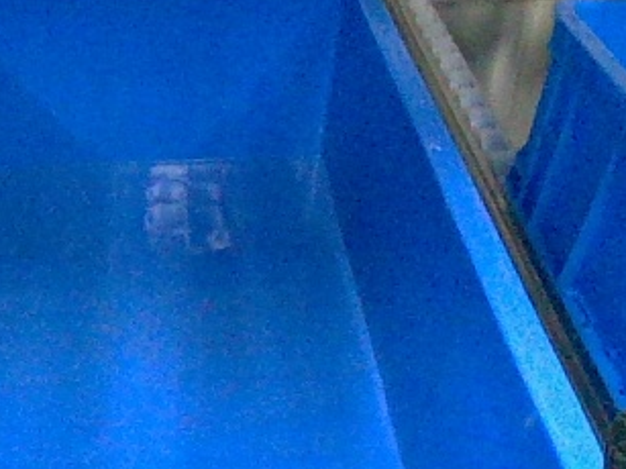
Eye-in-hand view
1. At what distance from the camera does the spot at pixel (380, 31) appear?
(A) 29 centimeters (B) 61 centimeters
(B) 61 centimeters
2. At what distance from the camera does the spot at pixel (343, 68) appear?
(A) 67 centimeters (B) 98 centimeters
(A) 67 centimeters
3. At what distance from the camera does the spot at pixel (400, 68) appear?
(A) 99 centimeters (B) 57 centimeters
(B) 57 centimeters
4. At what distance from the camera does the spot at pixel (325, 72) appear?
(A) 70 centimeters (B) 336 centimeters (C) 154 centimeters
(A) 70 centimeters
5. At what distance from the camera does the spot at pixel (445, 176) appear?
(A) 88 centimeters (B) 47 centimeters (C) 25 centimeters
(B) 47 centimeters
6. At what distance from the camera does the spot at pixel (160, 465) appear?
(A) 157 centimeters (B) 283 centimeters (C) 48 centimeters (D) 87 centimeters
(C) 48 centimeters
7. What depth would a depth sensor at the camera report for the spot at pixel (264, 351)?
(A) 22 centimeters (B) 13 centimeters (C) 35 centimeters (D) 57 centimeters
(D) 57 centimeters
